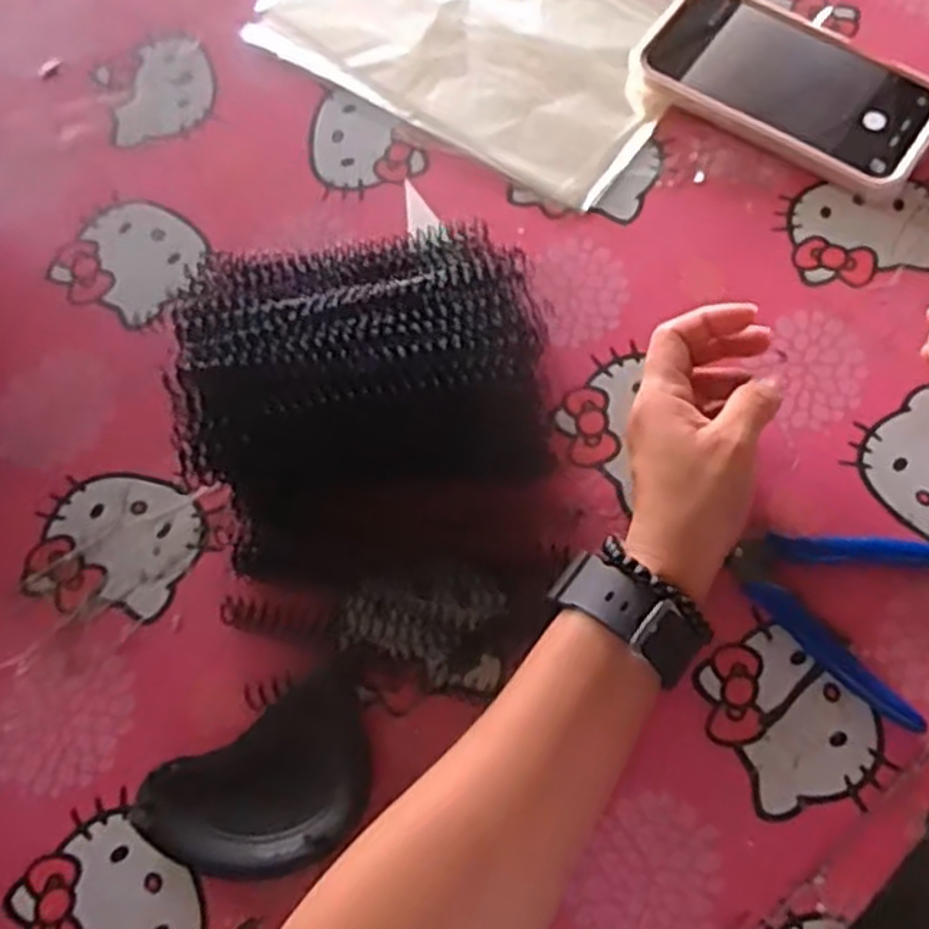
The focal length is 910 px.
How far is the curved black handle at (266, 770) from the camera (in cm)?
39.4
